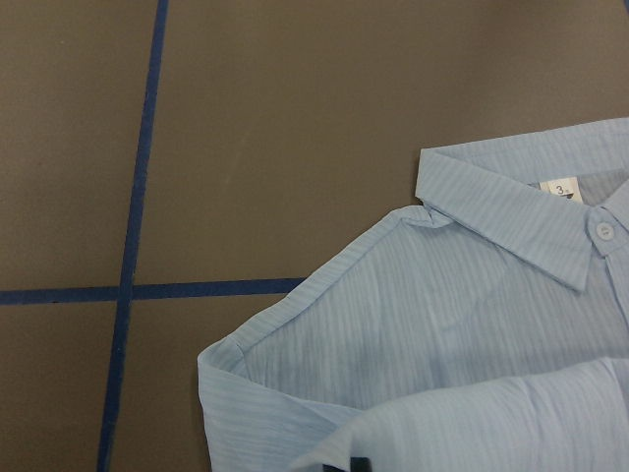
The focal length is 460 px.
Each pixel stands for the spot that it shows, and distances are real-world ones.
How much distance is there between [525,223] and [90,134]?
0.324m

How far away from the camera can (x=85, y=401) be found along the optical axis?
281 mm

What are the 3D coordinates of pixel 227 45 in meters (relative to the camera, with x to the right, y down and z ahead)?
(-0.073, -0.160, 0.379)

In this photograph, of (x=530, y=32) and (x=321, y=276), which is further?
(x=530, y=32)

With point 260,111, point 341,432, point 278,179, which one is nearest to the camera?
point 341,432

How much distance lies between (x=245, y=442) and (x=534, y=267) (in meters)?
0.208

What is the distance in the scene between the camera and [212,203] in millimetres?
325

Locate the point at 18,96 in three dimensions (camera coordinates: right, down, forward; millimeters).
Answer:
(-242, -116, 371)

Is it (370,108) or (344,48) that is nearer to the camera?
(370,108)

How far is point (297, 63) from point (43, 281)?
0.812ft

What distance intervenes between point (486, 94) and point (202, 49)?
0.231m

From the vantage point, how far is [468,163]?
0.324 m

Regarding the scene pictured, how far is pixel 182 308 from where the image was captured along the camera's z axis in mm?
299

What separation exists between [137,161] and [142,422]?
0.183m

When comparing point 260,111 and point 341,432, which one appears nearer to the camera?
point 341,432

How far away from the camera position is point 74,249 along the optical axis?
31.8cm

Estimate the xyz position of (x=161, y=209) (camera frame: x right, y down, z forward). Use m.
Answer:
(-0.109, -0.020, 0.326)

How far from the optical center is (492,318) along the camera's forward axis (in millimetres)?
282

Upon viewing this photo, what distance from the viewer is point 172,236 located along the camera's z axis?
0.318m

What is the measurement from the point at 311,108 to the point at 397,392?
8.41 inches

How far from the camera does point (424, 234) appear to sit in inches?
12.04

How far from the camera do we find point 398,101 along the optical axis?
1.145 feet

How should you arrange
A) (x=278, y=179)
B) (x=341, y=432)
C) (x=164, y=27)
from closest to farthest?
1. (x=341, y=432)
2. (x=278, y=179)
3. (x=164, y=27)
